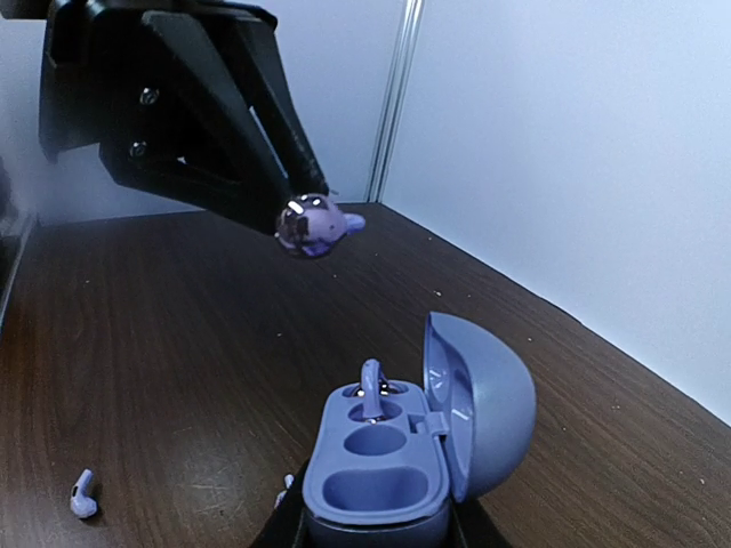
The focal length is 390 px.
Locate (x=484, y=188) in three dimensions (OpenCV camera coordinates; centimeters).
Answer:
(20.6, -14.9, 67.0)

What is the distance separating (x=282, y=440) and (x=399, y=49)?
80.0 cm

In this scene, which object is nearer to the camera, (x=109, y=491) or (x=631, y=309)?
(x=109, y=491)

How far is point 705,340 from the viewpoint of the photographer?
391 mm

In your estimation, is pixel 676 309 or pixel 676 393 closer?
pixel 676 393

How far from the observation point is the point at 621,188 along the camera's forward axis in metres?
0.474

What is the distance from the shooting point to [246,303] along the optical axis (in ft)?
1.354

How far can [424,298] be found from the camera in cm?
50.4

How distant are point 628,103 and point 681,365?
1.272ft

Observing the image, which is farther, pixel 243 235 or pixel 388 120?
pixel 388 120

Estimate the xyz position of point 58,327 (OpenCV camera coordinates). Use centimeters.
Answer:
(-30.7, 5.5, 29.3)

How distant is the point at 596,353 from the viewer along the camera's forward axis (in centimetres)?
45.7

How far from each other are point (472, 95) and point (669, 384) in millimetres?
593

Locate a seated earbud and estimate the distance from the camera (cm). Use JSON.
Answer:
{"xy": [371, 383], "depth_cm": 9.5}

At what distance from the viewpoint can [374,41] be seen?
2.372 feet

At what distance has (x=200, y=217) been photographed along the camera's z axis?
601 millimetres

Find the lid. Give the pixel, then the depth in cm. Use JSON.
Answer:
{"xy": [486, 400], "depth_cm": 6.5}

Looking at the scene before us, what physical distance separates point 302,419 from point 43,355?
24.6 centimetres

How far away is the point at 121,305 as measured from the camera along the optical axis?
35.1cm
